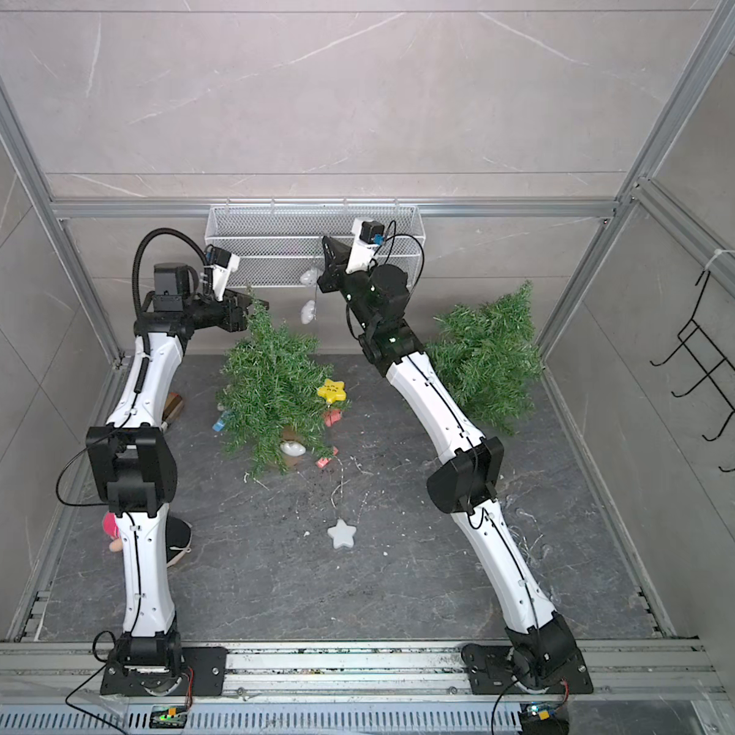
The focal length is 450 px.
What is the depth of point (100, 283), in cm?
109.4
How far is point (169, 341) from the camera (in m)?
0.690
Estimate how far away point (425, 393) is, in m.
0.704
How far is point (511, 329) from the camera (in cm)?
79.2
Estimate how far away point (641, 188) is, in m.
0.882
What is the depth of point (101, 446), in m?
0.575
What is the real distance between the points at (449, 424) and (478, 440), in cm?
4.7
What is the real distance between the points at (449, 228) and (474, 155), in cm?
15.5
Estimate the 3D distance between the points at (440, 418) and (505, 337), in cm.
23.6
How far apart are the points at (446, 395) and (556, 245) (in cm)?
58.9
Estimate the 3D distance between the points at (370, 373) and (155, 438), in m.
0.715
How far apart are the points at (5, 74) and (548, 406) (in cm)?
132.4
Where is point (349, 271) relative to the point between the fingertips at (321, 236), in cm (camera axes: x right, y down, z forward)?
4.7, 8.0, -5.4
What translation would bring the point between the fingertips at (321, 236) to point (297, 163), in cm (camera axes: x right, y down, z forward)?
-4.7, -15.6, 4.0
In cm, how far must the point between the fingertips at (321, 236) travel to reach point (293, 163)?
17.1
